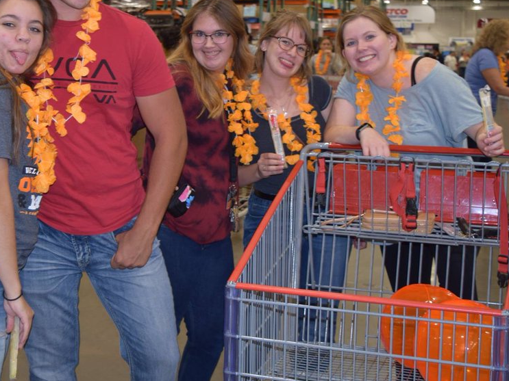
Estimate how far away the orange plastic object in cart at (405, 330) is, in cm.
206.6
